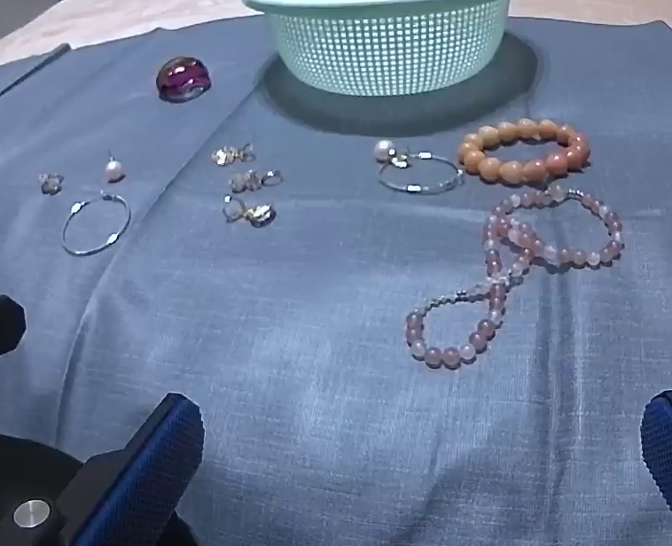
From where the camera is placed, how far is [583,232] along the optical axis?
0.725ft

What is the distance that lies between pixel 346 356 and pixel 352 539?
0.222ft

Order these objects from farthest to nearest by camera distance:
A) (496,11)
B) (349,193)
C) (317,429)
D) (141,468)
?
(496,11)
(349,193)
(317,429)
(141,468)

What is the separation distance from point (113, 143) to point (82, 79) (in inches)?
7.13

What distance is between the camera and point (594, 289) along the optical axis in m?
0.20

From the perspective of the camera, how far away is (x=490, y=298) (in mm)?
205

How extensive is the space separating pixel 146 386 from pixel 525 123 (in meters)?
0.24

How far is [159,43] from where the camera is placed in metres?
0.50

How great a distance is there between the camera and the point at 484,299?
8.14 inches

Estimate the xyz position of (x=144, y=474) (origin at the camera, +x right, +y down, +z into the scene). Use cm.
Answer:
(-3.4, 3.5, 8.6)

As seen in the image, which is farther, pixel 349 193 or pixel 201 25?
pixel 201 25

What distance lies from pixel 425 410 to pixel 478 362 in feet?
0.09

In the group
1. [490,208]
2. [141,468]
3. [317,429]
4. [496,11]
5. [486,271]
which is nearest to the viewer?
[141,468]

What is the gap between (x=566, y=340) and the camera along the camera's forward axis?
18.6 centimetres

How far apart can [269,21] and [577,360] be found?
0.28 meters

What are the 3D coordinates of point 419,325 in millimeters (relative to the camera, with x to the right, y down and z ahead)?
(31, 20, 202)

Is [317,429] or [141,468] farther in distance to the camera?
[317,429]

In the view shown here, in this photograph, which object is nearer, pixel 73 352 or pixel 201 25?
pixel 73 352

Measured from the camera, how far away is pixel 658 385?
16.4 centimetres

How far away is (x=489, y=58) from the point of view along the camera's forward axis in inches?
13.48

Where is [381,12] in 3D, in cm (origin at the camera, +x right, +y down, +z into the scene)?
(2.2, -14.3, 27.5)

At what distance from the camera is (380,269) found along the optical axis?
22.6 cm
